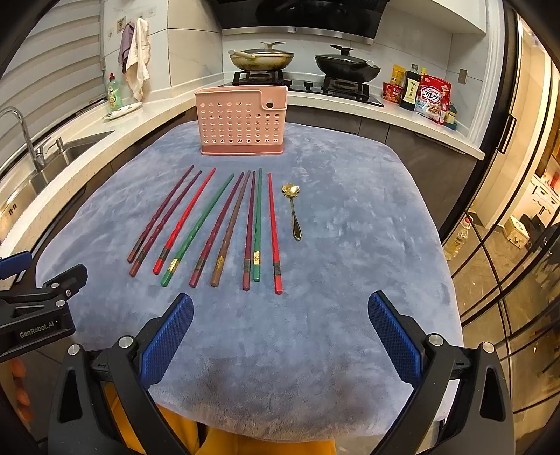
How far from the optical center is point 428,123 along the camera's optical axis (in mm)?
708

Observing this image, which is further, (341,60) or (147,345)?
(341,60)

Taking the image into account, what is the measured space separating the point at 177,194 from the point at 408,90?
1.144m

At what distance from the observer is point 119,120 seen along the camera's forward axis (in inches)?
22.52

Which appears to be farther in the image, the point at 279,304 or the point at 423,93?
the point at 423,93

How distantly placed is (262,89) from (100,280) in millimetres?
462

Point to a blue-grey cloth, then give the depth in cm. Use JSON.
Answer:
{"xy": [350, 245], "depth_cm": 28.8}

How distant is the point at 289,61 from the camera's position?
0.821 m

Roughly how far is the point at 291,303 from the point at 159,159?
44.0 cm

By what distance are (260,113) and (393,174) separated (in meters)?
0.318

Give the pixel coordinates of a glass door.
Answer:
(507, 245)

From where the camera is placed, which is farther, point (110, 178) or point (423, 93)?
point (423, 93)

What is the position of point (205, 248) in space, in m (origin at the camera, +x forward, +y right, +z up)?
(0.264, -0.096, -0.017)

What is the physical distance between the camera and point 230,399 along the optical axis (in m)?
0.153

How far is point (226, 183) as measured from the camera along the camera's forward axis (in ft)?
1.187

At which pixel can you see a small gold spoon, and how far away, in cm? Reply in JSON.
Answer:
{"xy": [293, 210], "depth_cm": 33.0}

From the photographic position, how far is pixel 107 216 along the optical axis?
0.977 feet

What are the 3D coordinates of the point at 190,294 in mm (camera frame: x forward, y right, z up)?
(225, -103, -67)

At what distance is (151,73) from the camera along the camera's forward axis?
0.641 meters

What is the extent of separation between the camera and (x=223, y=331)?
0.201 metres

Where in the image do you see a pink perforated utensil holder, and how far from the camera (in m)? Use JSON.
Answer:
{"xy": [241, 120], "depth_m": 0.388}
